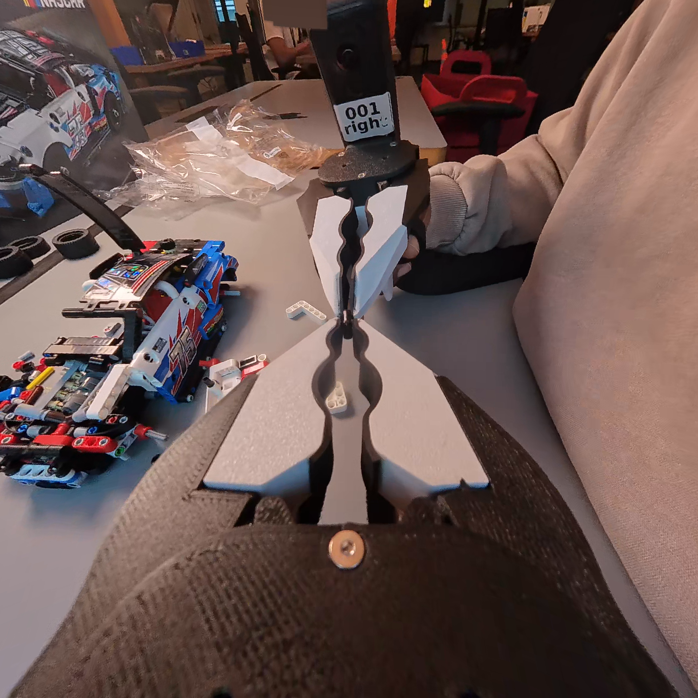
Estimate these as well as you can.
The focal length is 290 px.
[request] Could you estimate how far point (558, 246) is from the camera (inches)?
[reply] 8.7
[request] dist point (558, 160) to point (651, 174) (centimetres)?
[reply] 18.1
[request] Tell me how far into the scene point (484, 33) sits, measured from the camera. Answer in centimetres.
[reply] 359.1
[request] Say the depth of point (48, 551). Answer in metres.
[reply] 0.168
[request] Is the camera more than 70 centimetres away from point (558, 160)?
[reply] no
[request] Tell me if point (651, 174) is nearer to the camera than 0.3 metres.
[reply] yes
